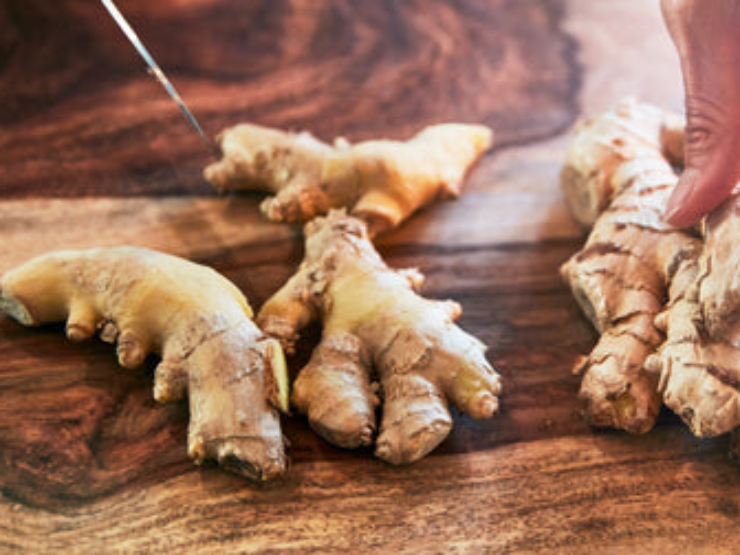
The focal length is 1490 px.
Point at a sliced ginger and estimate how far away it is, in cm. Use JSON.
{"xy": [170, 333], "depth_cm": 44.0}
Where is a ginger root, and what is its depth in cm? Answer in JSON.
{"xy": [624, 258], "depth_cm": 45.3}
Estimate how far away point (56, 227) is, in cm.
50.0
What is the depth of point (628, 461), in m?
0.424
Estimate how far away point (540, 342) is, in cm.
46.4
